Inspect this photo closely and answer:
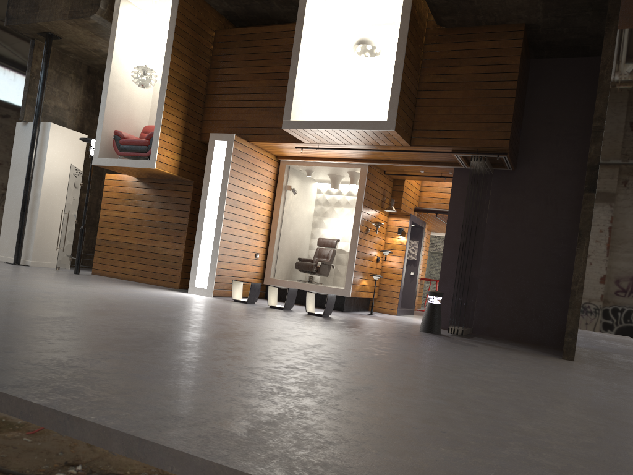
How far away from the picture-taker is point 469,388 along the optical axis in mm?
4254

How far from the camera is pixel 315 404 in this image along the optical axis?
3084 mm

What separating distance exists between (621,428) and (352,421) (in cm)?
194

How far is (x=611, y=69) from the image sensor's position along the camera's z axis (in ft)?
24.2

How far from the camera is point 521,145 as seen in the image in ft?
32.4

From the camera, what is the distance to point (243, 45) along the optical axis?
10.9 m

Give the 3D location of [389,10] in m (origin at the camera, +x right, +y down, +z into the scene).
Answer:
(1.33, -4.64, 10.00)

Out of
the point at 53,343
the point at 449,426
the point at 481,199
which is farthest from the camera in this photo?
the point at 481,199

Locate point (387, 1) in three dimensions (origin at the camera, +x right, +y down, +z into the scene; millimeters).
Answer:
(1251, -4653, 9679)

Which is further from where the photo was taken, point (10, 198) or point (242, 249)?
point (10, 198)

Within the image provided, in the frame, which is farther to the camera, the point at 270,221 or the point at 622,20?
the point at 622,20

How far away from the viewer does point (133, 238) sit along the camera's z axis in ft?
38.5

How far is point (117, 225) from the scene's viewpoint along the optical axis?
1195 centimetres

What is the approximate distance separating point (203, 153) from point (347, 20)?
3.89 m

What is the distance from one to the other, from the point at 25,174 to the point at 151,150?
3952 mm

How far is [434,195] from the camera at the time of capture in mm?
13503

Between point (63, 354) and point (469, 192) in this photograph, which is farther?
point (469, 192)

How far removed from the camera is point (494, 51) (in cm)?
882

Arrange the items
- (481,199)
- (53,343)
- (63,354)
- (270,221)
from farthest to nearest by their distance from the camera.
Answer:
(270,221) → (481,199) → (53,343) → (63,354)

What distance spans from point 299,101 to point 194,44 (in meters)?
2.84

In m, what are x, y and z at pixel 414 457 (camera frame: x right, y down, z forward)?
(0.43, 0.83, 2.38)

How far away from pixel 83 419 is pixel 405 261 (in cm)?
1053

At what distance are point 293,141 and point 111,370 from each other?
25.1 ft
